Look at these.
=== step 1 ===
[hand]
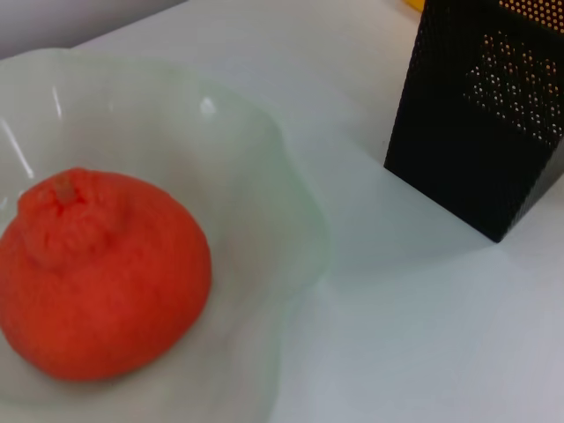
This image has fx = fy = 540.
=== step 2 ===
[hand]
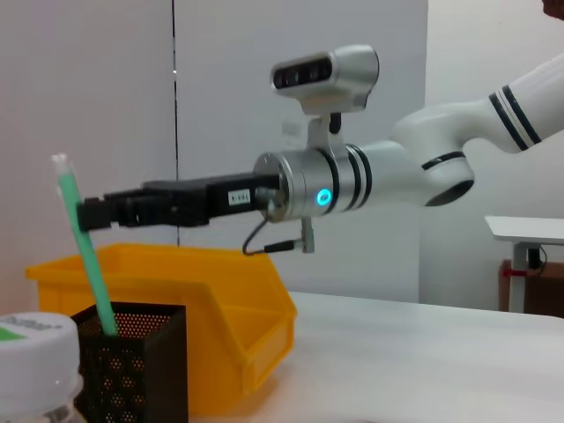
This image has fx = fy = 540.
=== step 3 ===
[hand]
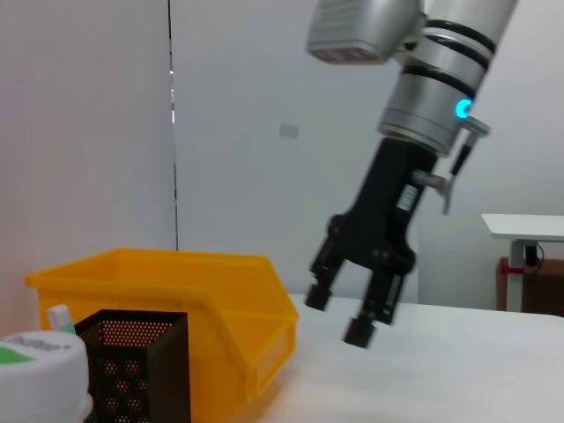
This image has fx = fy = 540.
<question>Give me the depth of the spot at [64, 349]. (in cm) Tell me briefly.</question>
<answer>The spot at [64, 349] sits 14.1 centimetres from the camera.</answer>
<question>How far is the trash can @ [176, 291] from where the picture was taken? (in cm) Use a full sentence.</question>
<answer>The distance from the camera to the trash can @ [176, 291] is 43.2 centimetres.</answer>
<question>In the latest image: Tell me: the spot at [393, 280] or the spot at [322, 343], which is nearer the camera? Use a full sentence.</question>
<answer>Between the spot at [393, 280] and the spot at [322, 343], the one more in the foreground is the spot at [393, 280].</answer>
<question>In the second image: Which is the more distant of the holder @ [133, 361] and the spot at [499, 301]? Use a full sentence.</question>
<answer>Of the pair the holder @ [133, 361] and the spot at [499, 301], the one farther out is the spot at [499, 301].</answer>
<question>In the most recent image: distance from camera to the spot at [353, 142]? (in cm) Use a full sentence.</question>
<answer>The distance from the camera to the spot at [353, 142] is 81.6 centimetres.</answer>
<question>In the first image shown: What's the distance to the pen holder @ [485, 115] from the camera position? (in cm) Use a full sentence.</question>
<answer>The pen holder @ [485, 115] appears at a camera distance of 22.5 centimetres.</answer>
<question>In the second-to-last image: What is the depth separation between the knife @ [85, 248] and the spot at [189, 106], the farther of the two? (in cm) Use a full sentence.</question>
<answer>Behind the knife @ [85, 248], at a greater camera distance, sits the spot at [189, 106], by 51.6 centimetres.</answer>
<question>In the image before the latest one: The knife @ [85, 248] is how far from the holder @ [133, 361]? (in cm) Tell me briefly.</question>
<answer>The holder @ [133, 361] and the knife @ [85, 248] are 8.4 centimetres apart.</answer>
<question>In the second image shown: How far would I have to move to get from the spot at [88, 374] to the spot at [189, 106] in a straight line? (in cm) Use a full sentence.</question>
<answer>The distance of the spot at [88, 374] from the spot at [189, 106] is about 60.0 centimetres.</answer>
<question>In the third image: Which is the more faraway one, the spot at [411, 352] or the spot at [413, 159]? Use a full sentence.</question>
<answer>Depth comparison of the spot at [411, 352] and the spot at [413, 159]: the farther is the spot at [411, 352].</answer>
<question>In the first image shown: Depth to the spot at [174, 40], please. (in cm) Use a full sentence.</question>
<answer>From where the picture was taken, the spot at [174, 40] is about 35.5 centimetres away.</answer>
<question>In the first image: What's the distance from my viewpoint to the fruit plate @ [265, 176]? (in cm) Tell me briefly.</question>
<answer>The depth of the fruit plate @ [265, 176] is 23.5 centimetres.</answer>
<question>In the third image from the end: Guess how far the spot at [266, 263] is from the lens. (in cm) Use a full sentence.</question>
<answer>The distance between the lens and the spot at [266, 263] is 22.4 centimetres.</answer>
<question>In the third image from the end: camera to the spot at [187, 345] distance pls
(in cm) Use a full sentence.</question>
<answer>From where the picture was taken, the spot at [187, 345] is about 22.3 centimetres away.</answer>
